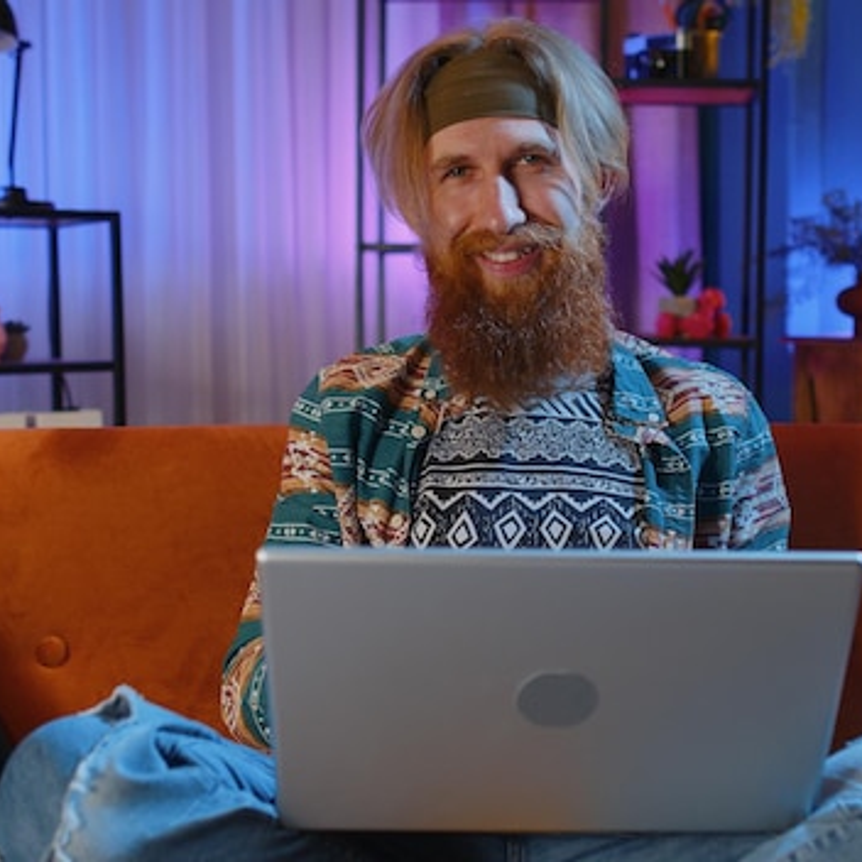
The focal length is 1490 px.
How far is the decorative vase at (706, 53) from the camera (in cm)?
424.6
